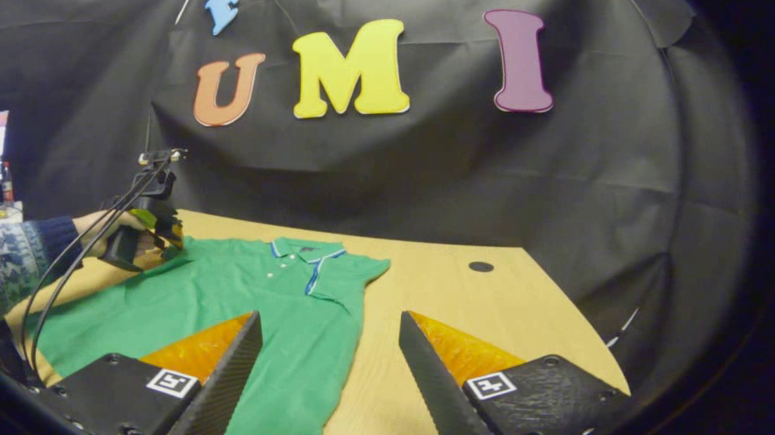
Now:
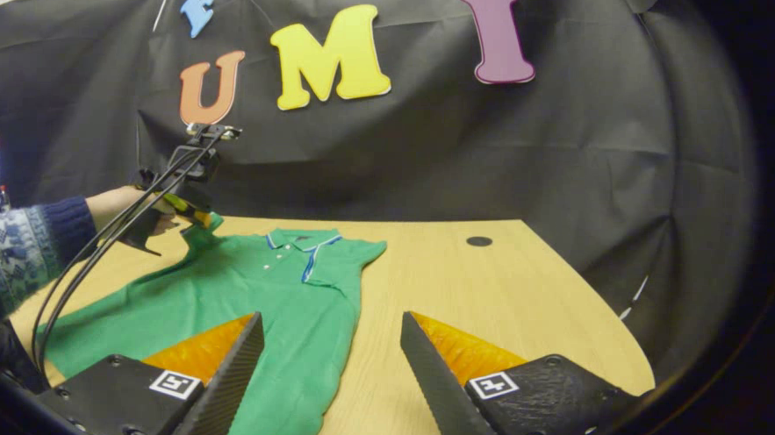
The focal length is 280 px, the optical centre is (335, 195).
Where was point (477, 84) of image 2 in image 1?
[495, 110]
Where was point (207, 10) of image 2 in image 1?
[232, 8]
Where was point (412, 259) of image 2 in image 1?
[415, 279]
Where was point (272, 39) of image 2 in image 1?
[294, 45]
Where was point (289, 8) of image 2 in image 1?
[314, 15]
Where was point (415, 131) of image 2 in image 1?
[429, 151]
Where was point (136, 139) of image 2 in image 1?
[146, 130]
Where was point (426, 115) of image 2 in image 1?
[442, 136]
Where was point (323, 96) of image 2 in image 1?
[340, 108]
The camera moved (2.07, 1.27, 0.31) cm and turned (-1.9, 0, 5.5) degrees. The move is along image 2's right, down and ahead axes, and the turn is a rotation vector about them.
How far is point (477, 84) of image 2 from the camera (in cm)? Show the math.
In image 1: (495, 110)
Lens distortion: too large to triangulate
Estimated depth ≈ 53.4 cm
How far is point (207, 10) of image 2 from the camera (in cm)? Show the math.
In image 1: (232, 8)
Lens distortion: too large to triangulate
Estimated depth ≈ 81.4 cm
